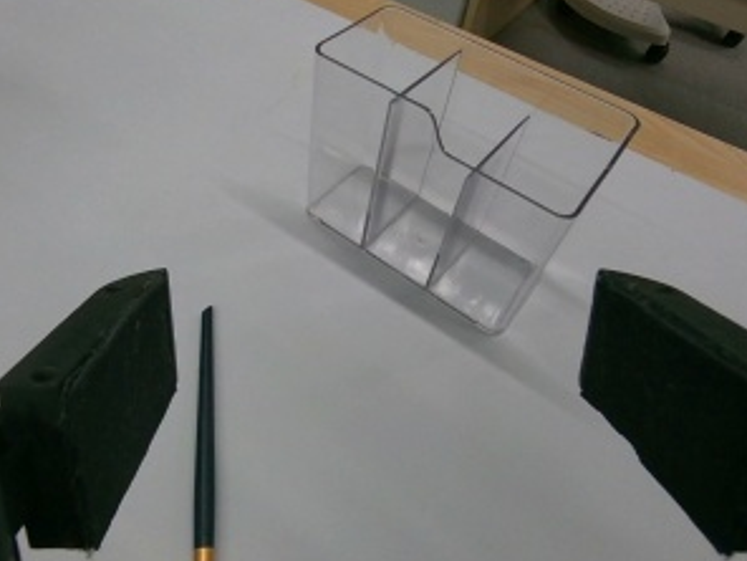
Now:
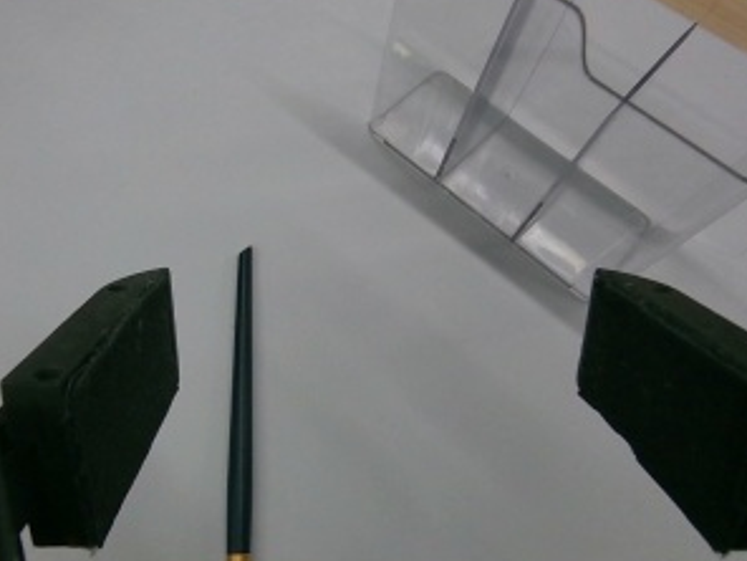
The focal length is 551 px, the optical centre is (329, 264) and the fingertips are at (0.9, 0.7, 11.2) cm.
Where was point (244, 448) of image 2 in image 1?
[208, 462]
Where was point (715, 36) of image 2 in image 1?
[548, 120]
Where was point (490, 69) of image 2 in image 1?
[384, 157]
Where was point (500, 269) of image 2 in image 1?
[419, 313]
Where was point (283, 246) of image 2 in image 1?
[239, 306]
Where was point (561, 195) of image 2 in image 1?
[464, 252]
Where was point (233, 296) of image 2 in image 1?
[197, 347]
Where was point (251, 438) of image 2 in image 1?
[213, 456]
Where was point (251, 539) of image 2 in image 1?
[215, 538]
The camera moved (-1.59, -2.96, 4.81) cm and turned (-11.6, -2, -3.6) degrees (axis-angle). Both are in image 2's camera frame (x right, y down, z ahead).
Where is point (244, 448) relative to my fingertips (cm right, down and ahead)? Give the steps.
Same point in image 1: (208, 462)
Lens distortion: small
With the camera's turn undone = (208, 462) rotated by (11.6, 2, 3.6) degrees = (225, 335)
Disparity in y = 335 − 448 = -113 px
Pixels from centre = 335 − 264 = 71 px
Depth = (focal length × move down − pixels from centre × move ahead) / disparity = (551 × (-2.96) − 71 × 4.81) / (-113) = (-1630.96 − 341.51) / (-113) = -1972.47 / (-113) = 17.5 cm
Right of the camera = (x − centre x) × depth / focal length = (244 − 329) × 17.5 / 551 = -2.7 cm
Down from the camera = (y − centre y) × depth / focal length = (448 − 264) × 17.5 / 551 = 5.8 cm
From the fingertips = (right, down, depth) − fingertips = (-2.7, 5.8, 17.5) − (0.9, 0.7, 11.2) = (-3.6, 5.1, 6.3) cm
Would the fingertips close on that exact spot? no
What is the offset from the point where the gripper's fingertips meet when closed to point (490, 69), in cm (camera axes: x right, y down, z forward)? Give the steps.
Same point in image 1: (384, 157)
Lens distortion: small
With the camera's turn undone = (384, 157) rotated by (11.6, 2, 3.6) degrees = (418, 39)
Disparity in x = 418 − 490 = -72 px
Pixels from centre = 418 − 329 = 89 px
Depth = (focal length × move right − pixels from centre × move ahead) / disparity = (551 × (-1.59) − 89 × 4.81) / (-72) = (-876.09 − 428.09) / (-72) = -1304.18 / (-72) = 18.1 cm
Right of the camera = (x − centre x) × depth / focal length = (490 − 329) × 18.1 / 551 = 5.3 cm
Down from the camera = (y − centre y) × depth / focal length = (69 − 264) × 18.1 / 551 = -6.4 cm
From the fingertips = (right, down, depth) − fingertips = (5.3, -6.4, 18.1) − (0.9, 0.7, 11.2) = (4.4, -7.1, 6.9) cm
Would the fingertips close on that exact spot? no
